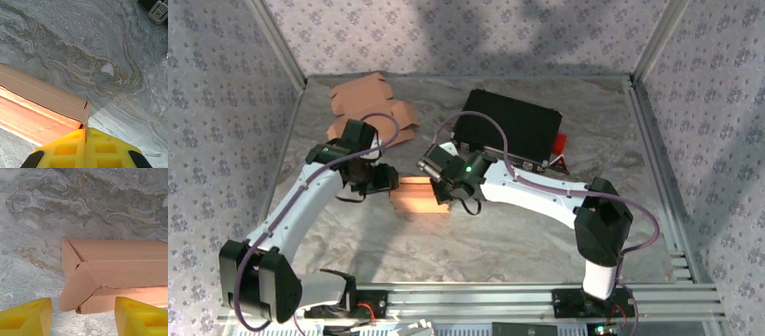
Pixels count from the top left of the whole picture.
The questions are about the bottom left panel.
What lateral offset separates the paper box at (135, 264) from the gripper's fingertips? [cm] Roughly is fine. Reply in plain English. I need to move sideways to line up with the paper box at (135, 264), and the move is 4 cm to the right.
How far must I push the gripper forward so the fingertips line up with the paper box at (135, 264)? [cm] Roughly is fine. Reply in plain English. To be level with the paper box at (135, 264), the gripper must still advance 4 cm.
